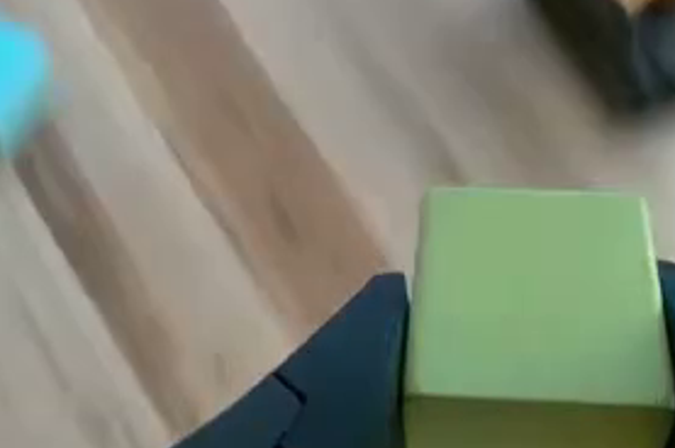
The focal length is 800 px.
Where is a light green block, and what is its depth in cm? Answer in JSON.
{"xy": [539, 371], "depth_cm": 8.5}
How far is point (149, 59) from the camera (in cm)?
27.2
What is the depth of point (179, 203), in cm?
25.6
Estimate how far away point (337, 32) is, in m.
0.303
